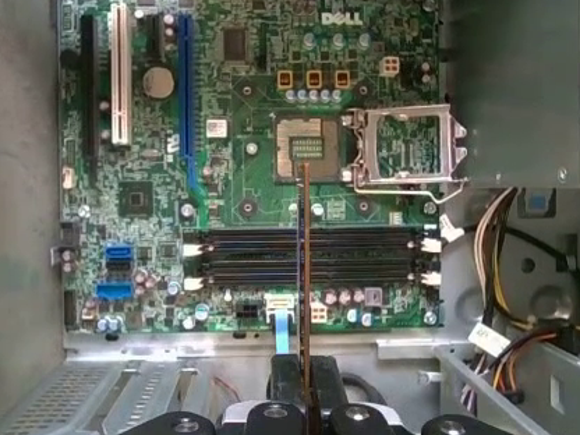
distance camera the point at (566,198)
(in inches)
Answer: roughly 14.9 inches
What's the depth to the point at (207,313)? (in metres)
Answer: roughly 0.350 metres
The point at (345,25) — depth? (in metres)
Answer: roughly 0.352 metres
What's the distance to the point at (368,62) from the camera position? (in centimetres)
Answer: roughly 35.4 centimetres
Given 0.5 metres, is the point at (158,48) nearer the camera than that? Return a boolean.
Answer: true
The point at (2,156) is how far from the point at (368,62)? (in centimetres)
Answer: roughly 22.4 centimetres
